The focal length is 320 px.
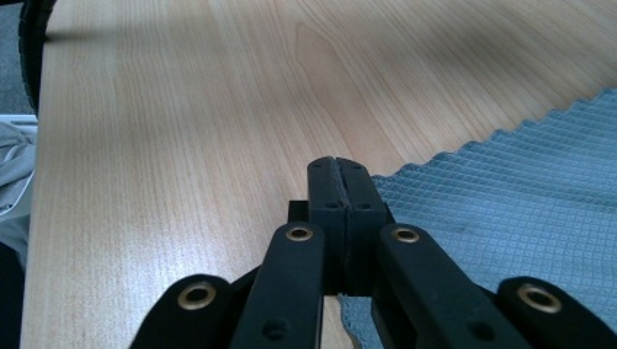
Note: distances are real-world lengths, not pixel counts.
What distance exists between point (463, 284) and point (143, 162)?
13.1 cm

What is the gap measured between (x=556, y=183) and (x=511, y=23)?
0.395 ft

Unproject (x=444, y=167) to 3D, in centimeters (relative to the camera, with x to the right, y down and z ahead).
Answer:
(5.5, -0.3, 12.5)

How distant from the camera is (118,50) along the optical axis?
0.173m

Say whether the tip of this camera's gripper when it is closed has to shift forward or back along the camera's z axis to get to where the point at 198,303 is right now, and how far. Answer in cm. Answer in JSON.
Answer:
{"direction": "back", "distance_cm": 5.6}

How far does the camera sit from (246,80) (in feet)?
0.542

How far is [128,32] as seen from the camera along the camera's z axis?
0.181m

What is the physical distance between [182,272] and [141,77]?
0.352 feet

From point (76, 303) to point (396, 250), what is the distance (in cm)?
11.0

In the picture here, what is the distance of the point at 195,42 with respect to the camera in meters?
0.179

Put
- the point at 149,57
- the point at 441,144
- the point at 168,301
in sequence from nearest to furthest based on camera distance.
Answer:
the point at 168,301
the point at 441,144
the point at 149,57

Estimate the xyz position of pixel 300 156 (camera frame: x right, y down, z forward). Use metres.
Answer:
(-0.003, -0.009, 0.142)

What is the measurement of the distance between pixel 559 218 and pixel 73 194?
0.192 m

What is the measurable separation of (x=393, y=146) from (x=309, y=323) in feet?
0.365

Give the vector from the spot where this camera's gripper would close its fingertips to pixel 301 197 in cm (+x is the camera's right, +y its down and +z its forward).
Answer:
(-1.1, 0.1, 1.9)

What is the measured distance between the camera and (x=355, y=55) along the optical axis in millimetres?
179

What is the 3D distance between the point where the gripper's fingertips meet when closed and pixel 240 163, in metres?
0.049

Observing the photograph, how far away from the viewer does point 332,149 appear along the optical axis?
145 millimetres

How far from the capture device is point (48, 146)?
0.459 ft

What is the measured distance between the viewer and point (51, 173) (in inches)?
5.24

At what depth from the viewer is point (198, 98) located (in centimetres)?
15.8

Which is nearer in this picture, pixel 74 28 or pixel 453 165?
pixel 453 165

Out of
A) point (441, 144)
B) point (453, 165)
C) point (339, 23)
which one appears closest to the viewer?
point (453, 165)

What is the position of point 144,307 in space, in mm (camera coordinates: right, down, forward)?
(-56, 46, 108)

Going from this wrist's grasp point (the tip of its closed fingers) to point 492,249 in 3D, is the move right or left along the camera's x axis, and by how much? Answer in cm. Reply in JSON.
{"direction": "right", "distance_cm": 5.3}
